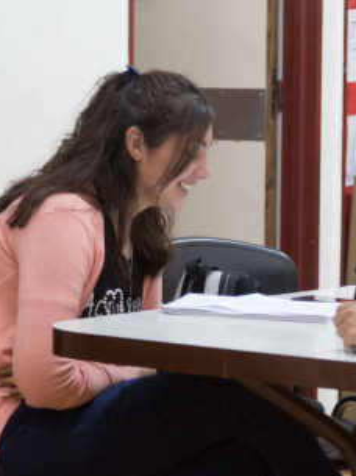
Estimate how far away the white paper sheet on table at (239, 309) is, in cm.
386.0
